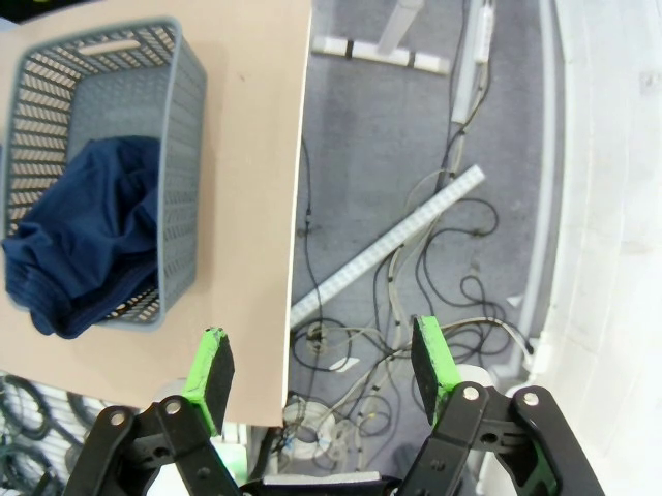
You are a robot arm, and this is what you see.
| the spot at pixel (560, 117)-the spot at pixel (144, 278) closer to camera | The spot at pixel (144, 278). |
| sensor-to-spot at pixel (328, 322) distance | 1.42 metres. |
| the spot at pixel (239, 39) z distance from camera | 0.40 metres. |
